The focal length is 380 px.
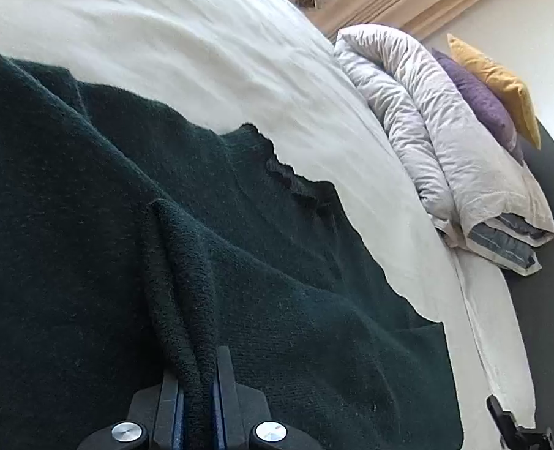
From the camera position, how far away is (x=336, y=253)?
331 millimetres

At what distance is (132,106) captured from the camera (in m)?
0.194

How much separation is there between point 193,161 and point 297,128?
249 mm

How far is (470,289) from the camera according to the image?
1.075 m

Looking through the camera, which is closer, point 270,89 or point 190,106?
point 190,106

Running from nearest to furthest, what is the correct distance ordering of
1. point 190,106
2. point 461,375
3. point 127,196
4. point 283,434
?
1. point 283,434
2. point 127,196
3. point 190,106
4. point 461,375

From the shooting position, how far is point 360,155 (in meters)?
0.657

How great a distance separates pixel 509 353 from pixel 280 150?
3.435ft

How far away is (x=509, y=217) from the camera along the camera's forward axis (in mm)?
1107

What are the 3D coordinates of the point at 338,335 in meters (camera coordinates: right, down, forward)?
(0.039, 0.066, 0.224)

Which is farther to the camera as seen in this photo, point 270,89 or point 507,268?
point 507,268

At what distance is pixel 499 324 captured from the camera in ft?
3.377

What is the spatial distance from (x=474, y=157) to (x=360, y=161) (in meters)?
0.586

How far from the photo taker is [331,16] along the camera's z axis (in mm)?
2226

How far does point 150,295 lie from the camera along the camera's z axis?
0.409 feet

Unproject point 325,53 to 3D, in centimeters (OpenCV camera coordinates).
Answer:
(18.8, -58.8, 120.6)

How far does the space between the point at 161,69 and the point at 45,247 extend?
0.702ft

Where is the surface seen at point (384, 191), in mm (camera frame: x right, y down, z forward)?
(199, -63, 673)

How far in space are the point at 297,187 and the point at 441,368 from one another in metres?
0.274

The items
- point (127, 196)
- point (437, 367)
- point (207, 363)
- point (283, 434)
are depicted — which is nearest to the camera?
point (283, 434)

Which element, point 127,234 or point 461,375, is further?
point 461,375

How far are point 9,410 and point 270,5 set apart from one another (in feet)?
3.565

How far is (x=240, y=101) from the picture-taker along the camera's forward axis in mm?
350
